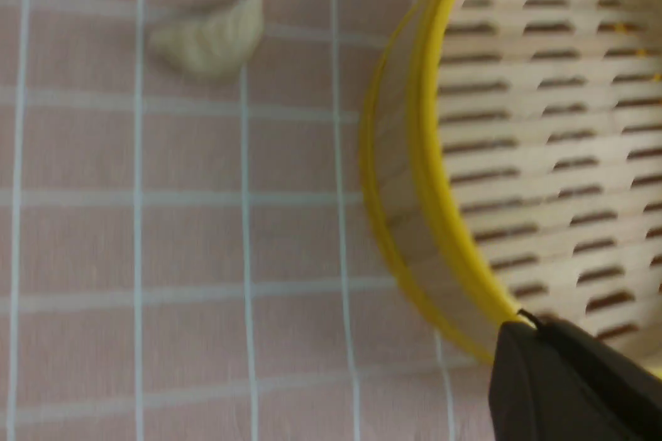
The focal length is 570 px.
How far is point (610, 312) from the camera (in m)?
0.288
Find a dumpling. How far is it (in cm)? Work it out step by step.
Pixel: (206, 46)
Edge pixels: (169, 62), (263, 24)
Size in the image = sqrt((263 - 169)^2 + (62 - 24)^2) = 101 px
Real size ≈ 5.3 cm
Depth = focal length * real size / size in the image = 570 * 5.3 / 101 = 29.9 cm
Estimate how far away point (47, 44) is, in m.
0.260
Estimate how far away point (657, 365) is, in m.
0.258
